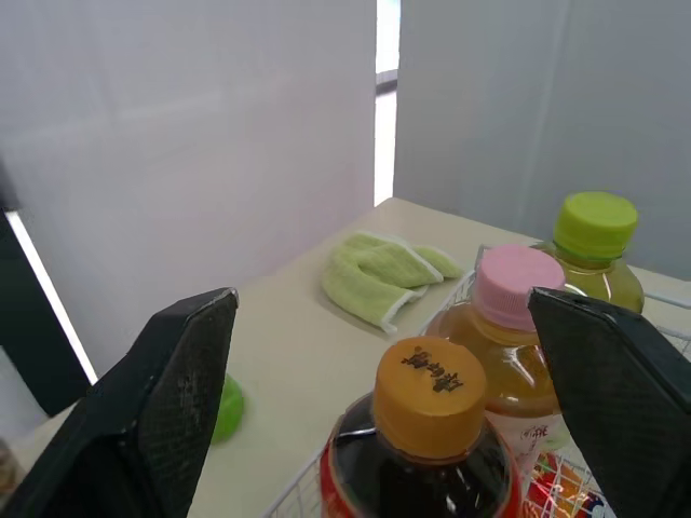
What distance is the point at <417, 316> from the camera at in cm? Answer: From the viewpoint of this photo, the point at <417, 316> is 56.9 centimeters away.
camera distance: the point at <577, 406> less than the point at <482, 499>? Answer yes or no. Answer: Yes.
camera to the point at <340, 481> distance pls
Report lengths in cm. Answer: The camera's distance to the point at <340, 481> comes out to 12.1 centimeters.
Which one is farther, camera-wise: the point at <624, 502> or the point at <78, 368>? Answer: Of the point at <624, 502> and the point at <78, 368>, the one sitting further away is the point at <78, 368>.
